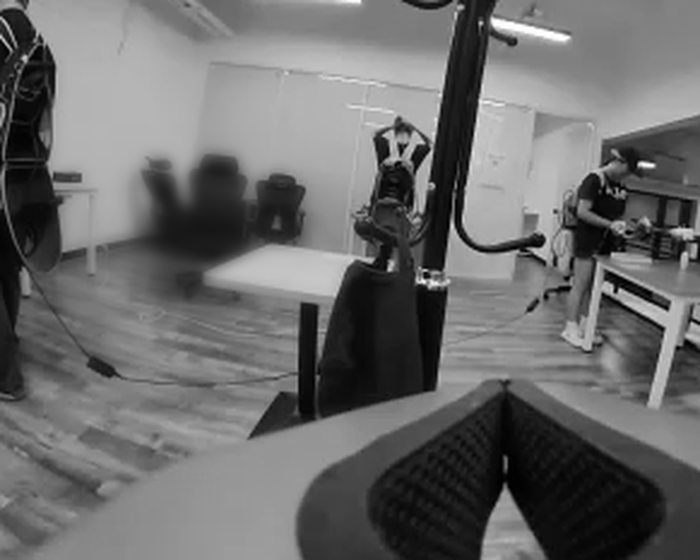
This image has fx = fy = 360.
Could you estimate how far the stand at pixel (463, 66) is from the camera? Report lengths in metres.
From where the picture was taken, the stand at pixel (463, 66) is about 0.39 m away.
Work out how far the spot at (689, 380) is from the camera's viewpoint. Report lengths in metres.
The spot at (689, 380) lies at roughly 1.75 m from the camera.
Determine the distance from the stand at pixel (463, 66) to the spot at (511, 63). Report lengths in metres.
The straight-line distance between the stand at pixel (463, 66) and the spot at (511, 63) is 4.30 m.
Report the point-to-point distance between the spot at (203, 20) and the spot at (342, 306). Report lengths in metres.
The distance of the spot at (203, 20) from the spot at (342, 306) is about 5.24 m.
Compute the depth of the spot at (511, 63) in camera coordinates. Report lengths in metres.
Relative to the camera, the spot at (511, 63) sits at a depth of 3.57 m.
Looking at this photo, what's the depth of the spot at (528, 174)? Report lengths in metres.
The spot at (528, 174) is at a depth of 3.89 m.
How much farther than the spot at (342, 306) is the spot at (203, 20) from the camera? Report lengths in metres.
Measured from the camera, the spot at (203, 20) sits behind the spot at (342, 306) by 3.68 m.
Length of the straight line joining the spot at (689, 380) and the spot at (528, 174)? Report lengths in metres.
A string stretched from the spot at (689, 380) to the spot at (528, 174) would measure 3.00 m.
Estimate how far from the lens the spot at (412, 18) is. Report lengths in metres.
The estimated depth of the spot at (412, 18) from the camera is 3.75 m.
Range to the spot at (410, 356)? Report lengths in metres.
The spot at (410, 356) is at a depth of 0.40 m.
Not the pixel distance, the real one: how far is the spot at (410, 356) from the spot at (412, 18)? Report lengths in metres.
The segment joining the spot at (410, 356) and the spot at (412, 18) has a length of 4.72 m.
